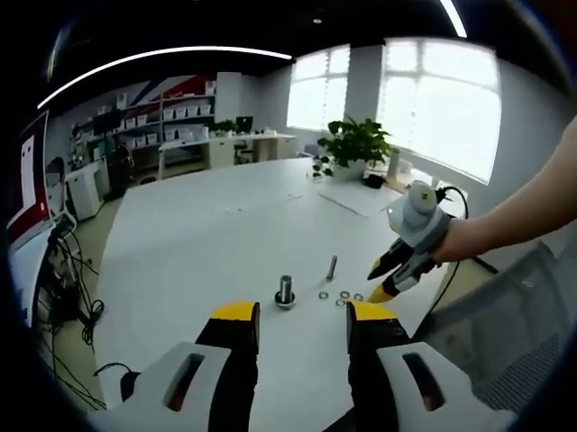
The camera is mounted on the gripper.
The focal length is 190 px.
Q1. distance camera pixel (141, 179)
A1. around 3.21 metres

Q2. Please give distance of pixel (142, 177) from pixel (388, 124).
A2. around 5.20 metres

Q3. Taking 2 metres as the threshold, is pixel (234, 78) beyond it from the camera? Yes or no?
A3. yes

